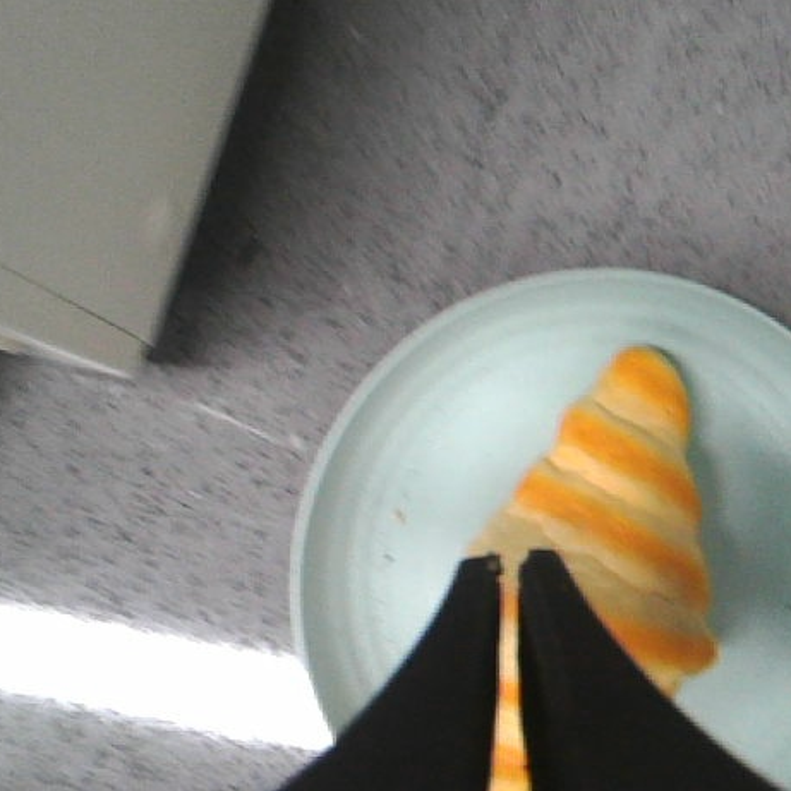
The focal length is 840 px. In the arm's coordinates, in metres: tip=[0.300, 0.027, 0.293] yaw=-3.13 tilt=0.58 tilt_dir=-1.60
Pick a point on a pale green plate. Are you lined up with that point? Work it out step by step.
Pale green plate: at (409, 510)
Going straight down, the gripper lands at: (506, 592)
Error right in the picture ≈ -0.034 m
Error up in the picture ≈ 0.029 m
Picture right, in the arm's axes = (cos(yaw), sin(yaw)) = (cos(-3.13), sin(-3.13)) = (-1.000, -0.012)
Picture up, in the arm's axes = (-sin(yaw), cos(yaw)) = (0.012, -1.000)
Move = error right × picture right + error up × picture up = -0.034 × (-1.000, -0.012) + 0.029 × (0.012, -1.000) = (0.034, -0.029) m
Goal = tip + move = (0.300, 0.027) + (0.034, -0.029) = (0.334, -0.002) m
Length of the move = √(0.034² + (-0.029)²) = 0.045 m
Lined up (within 0.02 m)? 0.045 ≥ 0.02, so no
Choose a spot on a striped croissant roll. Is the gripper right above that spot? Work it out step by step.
Striped croissant roll: at (620, 510)
Going straight down, the gripper lands at: (506, 592)
Error right in the picture ≈ 0.035 m
Error up in the picture ≈ 0.025 m
Picture right, in the arm's axes = (cos(yaw), sin(yaw)) = (cos(-3.13), sin(-3.13)) = (-1.000, -0.012)
Picture up, in the arm's axes = (-sin(yaw), cos(yaw)) = (0.012, -1.000)
Move = error right × picture right + error up × picture up = 0.035 × (-1.000, -0.012) + 0.025 × (0.012, -1.000) = (-0.035, -0.025) m
Goal = tip + move = (0.300, 0.027) + (-0.035, -0.025) = (0.265, 0.002) m
Length of the move = √((-0.035)² + (-0.025)²) = 0.043 m
Lined up (within 0.02 m)? 0.043 ≥ 0.02, so no
